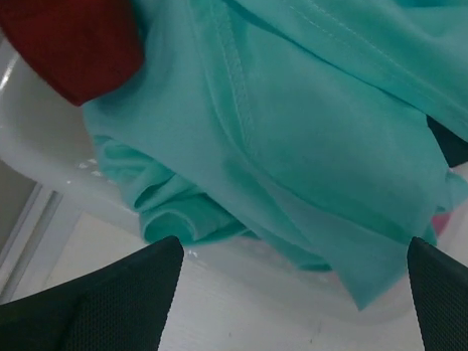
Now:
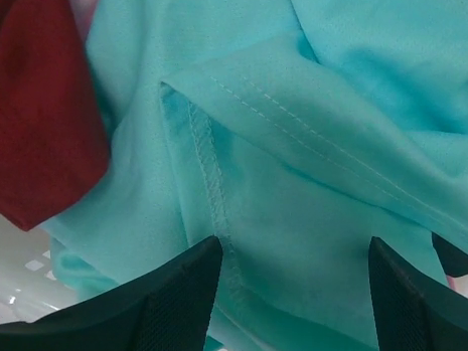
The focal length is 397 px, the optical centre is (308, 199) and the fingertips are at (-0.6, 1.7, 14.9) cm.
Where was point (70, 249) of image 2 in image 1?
[113, 138]
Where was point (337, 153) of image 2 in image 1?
[337, 27]
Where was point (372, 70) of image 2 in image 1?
out of view
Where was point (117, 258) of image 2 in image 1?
[152, 138]
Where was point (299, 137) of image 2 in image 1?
[304, 12]
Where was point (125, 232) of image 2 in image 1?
[159, 112]
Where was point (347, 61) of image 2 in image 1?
out of view
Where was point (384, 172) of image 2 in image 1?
[379, 42]
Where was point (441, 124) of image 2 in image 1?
[429, 1]
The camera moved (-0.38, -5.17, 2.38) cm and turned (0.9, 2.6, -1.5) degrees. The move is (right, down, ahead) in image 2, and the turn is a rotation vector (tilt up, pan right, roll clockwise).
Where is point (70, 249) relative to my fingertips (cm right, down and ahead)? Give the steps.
Same point in image 1: (113, 138)
Lens distortion: small
Corrected for the turn = (113, 138) rotated by (-0.9, -2.6, 1.5) degrees = (92, 138)
Parallax in y = 138 - 249 = -111 px
Pixels from centre = 138 - 199 = -61 px
Depth = (focal length × move down - pixels from centre × move ahead) / parallax = (397 × (-5.17) - (-61) × 2.38) / (-111) = (-2052.49 - (-145.18)) / (-111) = -1907.31 / (-111) = 17.2 cm
Right of the camera = (x - centre x) × depth / focal length = (70 - 308) × 17.2 / 397 = -10.3 cm
Down from the camera = (y - centre y) × depth / focal length = (249 - 199) × 17.2 / 397 = 2.2 cm
From the fingertips = (right, down, depth) - fingertips = (-10.3, 2.2, 17.2) - (-0.6, 1.7, 14.9) = (-9.7, 0.5, 2.3) cm
Is that point where the fingertips would close? no
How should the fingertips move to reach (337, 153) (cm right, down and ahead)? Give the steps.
Same point in image 1: (337, 27)
Lens distortion: small
Corrected for the turn = (337, 27) rotated by (-0.9, -2.6, 1.5) degrees = (323, 35)
Parallax in y = 35 - 153 = -118 px
Pixels from centre = 35 - 199 = -164 px
Depth = (focal length × move down - pixels from centre × move ahead) / parallax = (397 × (-5.17) - (-164) × 2.38) / (-118) = (-2052.49 - (-390.32)) / (-118) = -1662.17 / (-118) = 14.1 cm
Right of the camera = (x - centre x) × depth / focal length = (337 - 308) × 14.1 / 397 = 1.0 cm
Down from the camera = (y - centre y) × depth / focal length = (153 - 199) × 14.1 / 397 = -1.6 cm
From the fingertips = (right, down, depth) - fingertips = (1.0, -1.6, 14.1) - (-0.6, 1.7, 14.9) = (1.6, -3.3, -0.8) cm
Is that point where the fingertips would close? no
